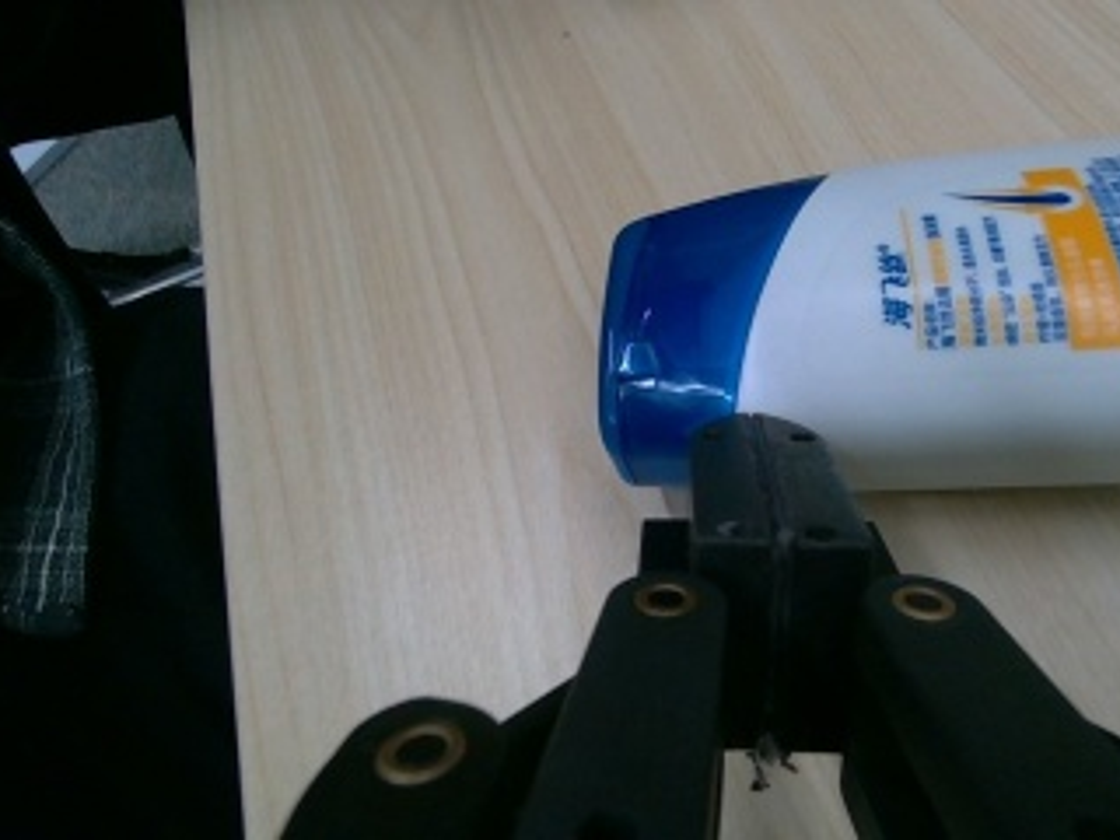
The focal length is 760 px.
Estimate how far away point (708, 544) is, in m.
0.07
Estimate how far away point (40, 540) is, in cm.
21.3
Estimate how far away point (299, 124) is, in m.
0.20
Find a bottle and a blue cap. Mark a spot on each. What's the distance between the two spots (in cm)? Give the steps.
Bottle: at (1058, 295), depth: about 10.6 cm
Blue cap: at (687, 334), depth: about 11.8 cm
Difference in the image plane: about 5.2 cm
Depth difference = 11.8 - 10.6 = 1.2 cm
Straight-line distance = sqrt(difference in the image plane^2 + depth difference^2) = sqrt(5.2^2 + 1.2^2) = 5.3 cm
